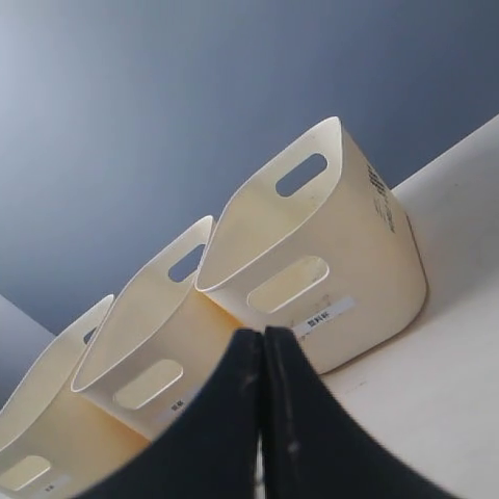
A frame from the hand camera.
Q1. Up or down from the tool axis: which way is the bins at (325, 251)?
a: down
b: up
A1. a

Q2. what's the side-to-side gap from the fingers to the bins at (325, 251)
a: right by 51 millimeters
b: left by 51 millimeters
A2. a

